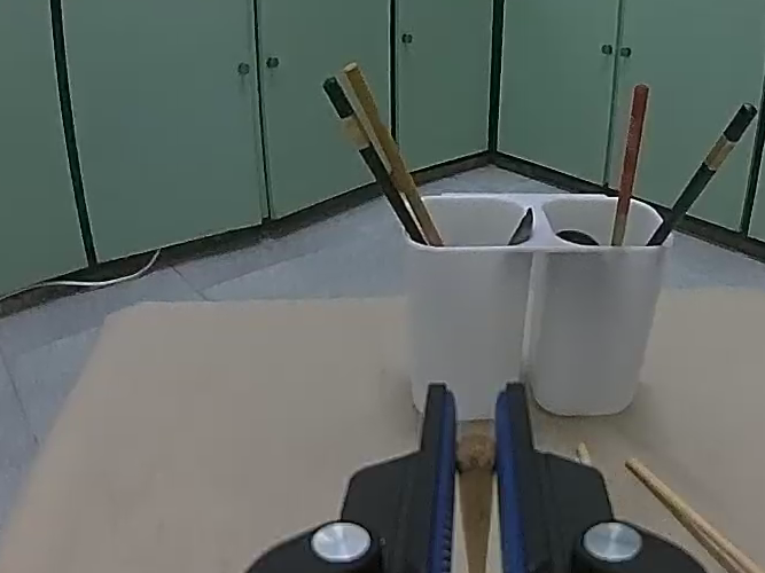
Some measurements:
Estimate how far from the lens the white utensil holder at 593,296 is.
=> 39.0 centimeters
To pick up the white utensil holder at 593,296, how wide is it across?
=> 7.2 centimeters
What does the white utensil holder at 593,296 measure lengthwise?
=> 13.7 centimeters
